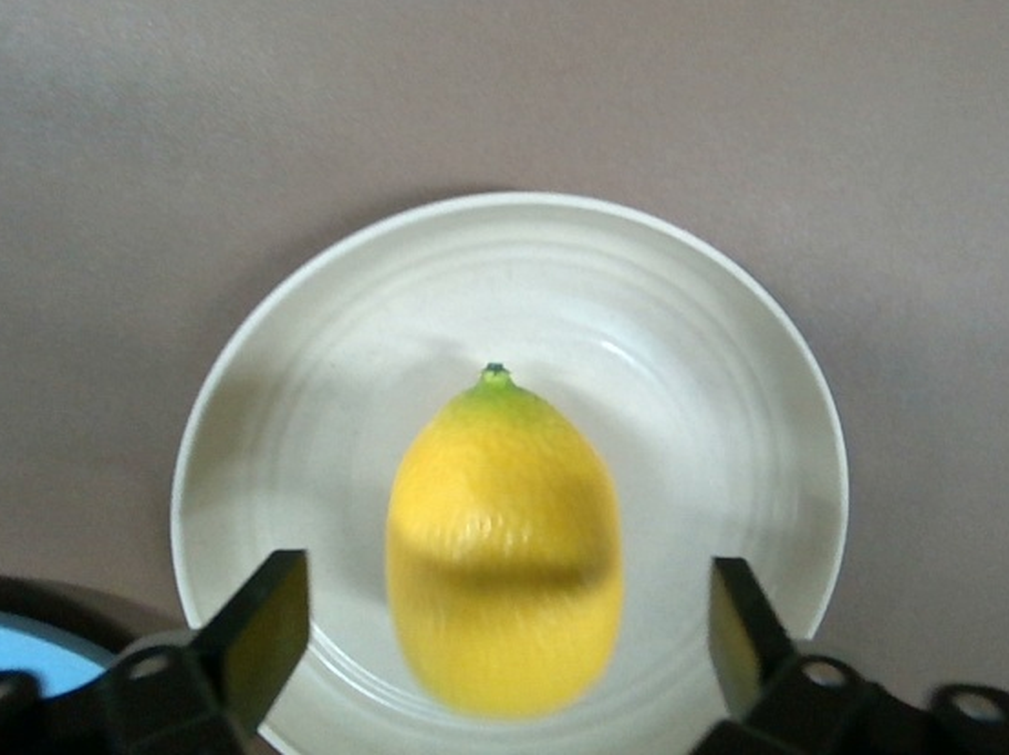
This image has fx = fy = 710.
How wide is the lemon at (504, 546) from the gripper's point of view? Answer in inches.

2.3 inches

Any idea how far the beige-white plate at (696, 354) is from the lemon at (504, 546)? Answer in inches.

3.4 inches

Report the depth value at the beige-white plate at (696, 354). Answer in inches.

8.4 inches

